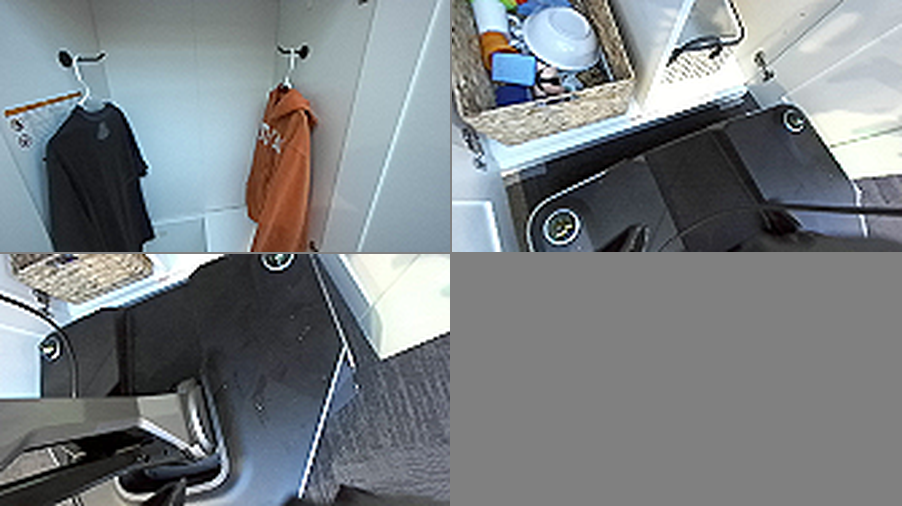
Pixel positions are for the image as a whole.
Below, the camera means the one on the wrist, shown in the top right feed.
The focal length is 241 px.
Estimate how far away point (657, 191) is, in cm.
45.8
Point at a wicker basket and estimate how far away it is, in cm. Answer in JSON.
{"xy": [546, 108], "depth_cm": 47.0}
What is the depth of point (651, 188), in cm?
45.8
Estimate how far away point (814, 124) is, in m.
0.706
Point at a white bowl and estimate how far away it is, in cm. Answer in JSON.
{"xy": [562, 36], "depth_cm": 55.3}
